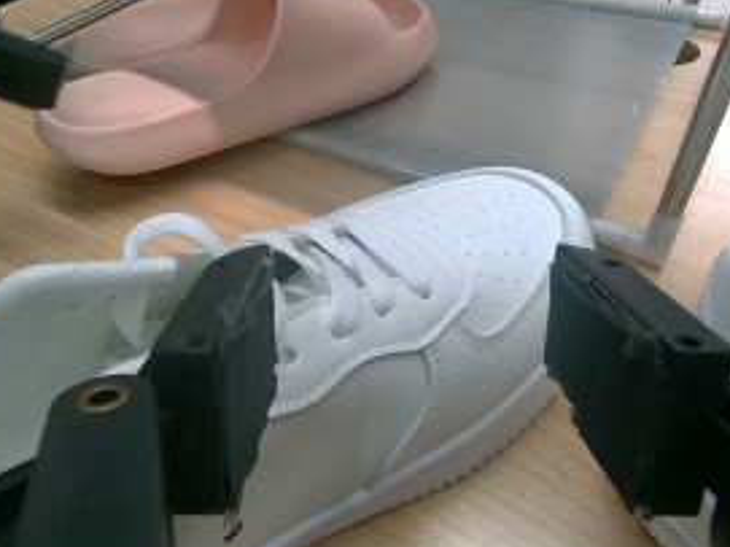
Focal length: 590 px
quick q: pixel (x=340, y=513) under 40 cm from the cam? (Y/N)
Y
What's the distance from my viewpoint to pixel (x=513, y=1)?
Approximately 45.1 cm
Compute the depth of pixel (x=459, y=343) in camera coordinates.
Approximately 16.3 cm
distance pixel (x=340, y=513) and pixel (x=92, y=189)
Approximately 24.3 cm
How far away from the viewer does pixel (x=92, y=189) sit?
Approximately 32.4 cm
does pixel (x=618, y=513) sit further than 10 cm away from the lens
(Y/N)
Y
